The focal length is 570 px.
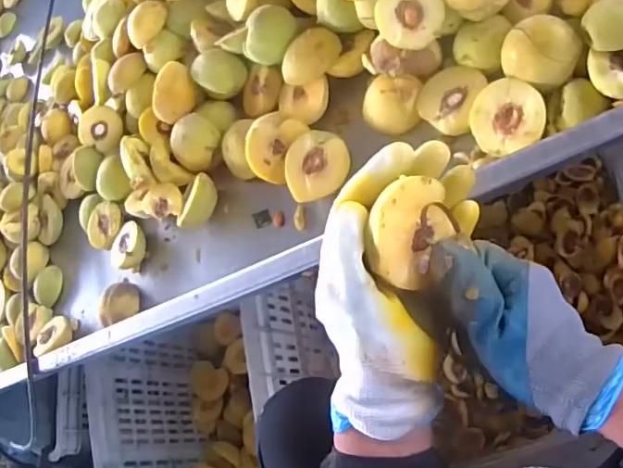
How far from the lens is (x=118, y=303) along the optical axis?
61.6 centimetres

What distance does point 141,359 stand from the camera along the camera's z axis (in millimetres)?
950

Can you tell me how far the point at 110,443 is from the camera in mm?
827

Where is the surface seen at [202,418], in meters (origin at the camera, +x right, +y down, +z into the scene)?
(-0.205, 0.325, 0.973)

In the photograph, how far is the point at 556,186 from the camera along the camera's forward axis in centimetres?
67.4

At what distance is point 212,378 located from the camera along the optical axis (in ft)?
3.290

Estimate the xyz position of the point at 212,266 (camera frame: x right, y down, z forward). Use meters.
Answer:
(-0.105, 0.035, 0.591)

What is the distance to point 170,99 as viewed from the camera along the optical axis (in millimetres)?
589

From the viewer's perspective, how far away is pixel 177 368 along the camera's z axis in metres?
1.014

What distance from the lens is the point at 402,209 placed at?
32.4cm

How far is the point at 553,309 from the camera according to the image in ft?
1.004

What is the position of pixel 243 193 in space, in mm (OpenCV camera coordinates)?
(-70, -40, 581)
